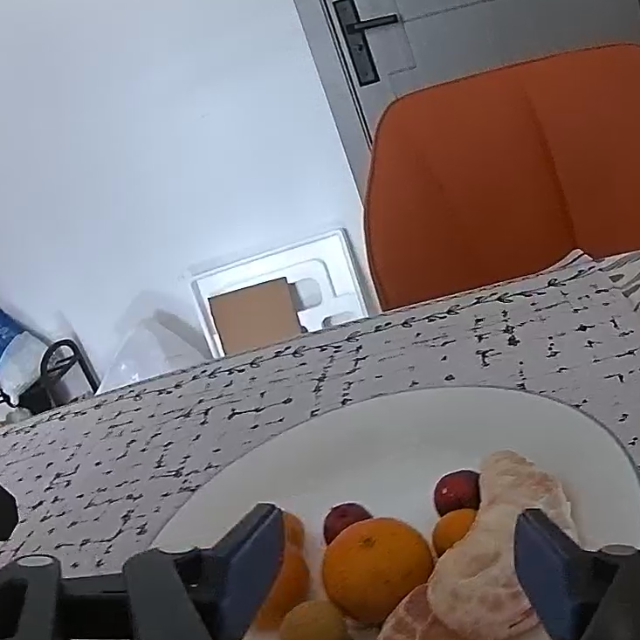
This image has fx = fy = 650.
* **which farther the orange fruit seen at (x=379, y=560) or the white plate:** the white plate
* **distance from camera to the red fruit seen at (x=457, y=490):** 25.7 cm
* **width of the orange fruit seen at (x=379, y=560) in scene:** 3.9 cm
